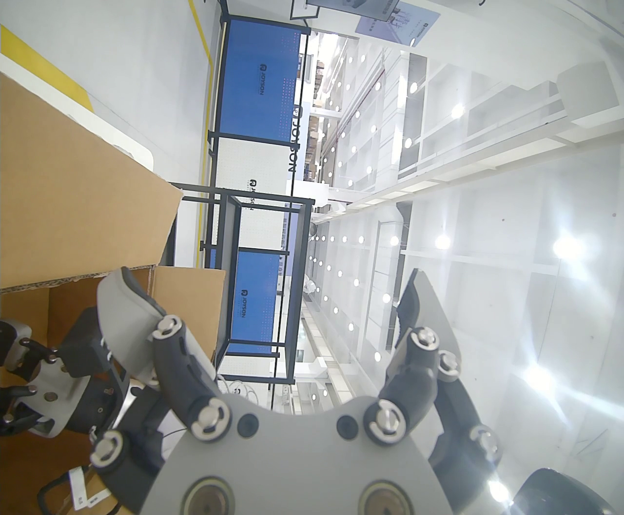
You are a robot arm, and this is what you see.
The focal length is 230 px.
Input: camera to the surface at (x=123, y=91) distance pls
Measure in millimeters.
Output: 1255mm
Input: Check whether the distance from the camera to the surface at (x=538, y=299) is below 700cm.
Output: Yes
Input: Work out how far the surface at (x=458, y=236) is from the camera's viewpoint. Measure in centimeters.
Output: 405.0cm
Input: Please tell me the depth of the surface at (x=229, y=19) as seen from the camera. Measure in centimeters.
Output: 262.0cm
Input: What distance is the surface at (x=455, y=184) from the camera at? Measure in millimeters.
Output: 4138mm
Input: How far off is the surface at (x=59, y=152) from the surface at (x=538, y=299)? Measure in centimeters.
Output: 477.8cm
